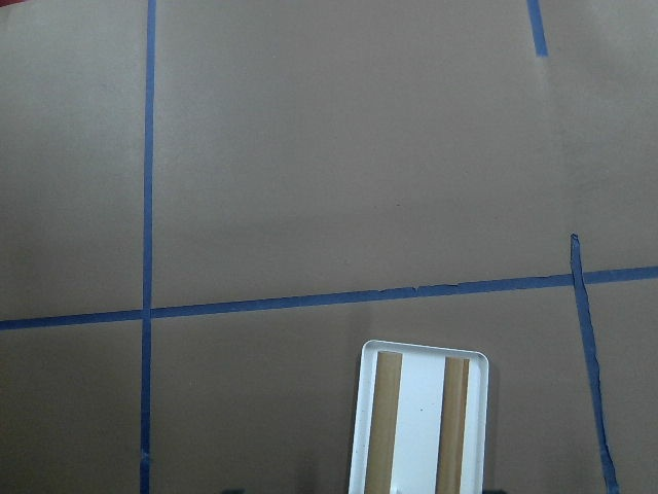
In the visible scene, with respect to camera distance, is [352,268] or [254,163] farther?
[254,163]

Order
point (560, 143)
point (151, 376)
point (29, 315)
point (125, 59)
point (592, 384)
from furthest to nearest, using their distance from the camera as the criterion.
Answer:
point (125, 59), point (29, 315), point (151, 376), point (560, 143), point (592, 384)

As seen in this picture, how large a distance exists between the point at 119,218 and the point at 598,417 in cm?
48.3

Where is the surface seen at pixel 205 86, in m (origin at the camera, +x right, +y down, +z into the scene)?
(-0.133, -0.174, 0.513)

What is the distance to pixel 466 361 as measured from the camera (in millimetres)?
402

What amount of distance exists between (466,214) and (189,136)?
11.61 inches

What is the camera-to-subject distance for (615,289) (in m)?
0.390

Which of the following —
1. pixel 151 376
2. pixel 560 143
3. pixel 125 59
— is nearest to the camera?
pixel 560 143

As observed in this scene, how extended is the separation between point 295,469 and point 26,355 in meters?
0.311

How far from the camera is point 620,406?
374 millimetres

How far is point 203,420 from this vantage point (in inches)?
17.60

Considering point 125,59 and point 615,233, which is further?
point 125,59

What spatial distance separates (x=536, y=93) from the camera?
43.3 cm

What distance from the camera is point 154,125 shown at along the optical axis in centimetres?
51.8

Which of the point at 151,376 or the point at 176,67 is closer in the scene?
the point at 151,376

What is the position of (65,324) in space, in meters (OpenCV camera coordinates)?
(-0.275, 0.078, 0.498)

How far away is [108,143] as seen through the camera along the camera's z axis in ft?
1.731

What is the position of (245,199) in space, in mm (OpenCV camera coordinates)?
(-84, -51, 479)

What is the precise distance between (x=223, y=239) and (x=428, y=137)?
221 millimetres

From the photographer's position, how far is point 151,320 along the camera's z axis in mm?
477

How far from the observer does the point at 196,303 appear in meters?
0.470

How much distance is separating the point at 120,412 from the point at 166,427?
0.169 ft

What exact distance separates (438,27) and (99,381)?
0.484 meters
